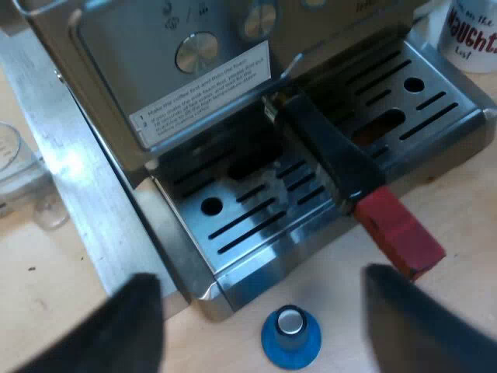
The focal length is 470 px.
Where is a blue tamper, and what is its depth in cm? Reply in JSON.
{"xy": [290, 338], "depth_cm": 34.1}
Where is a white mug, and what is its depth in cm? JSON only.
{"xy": [470, 35], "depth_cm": 47.5}
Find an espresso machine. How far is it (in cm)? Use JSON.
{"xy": [194, 93], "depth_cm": 20.6}
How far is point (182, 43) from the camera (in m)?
0.179
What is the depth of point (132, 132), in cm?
20.3
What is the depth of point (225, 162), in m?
0.424
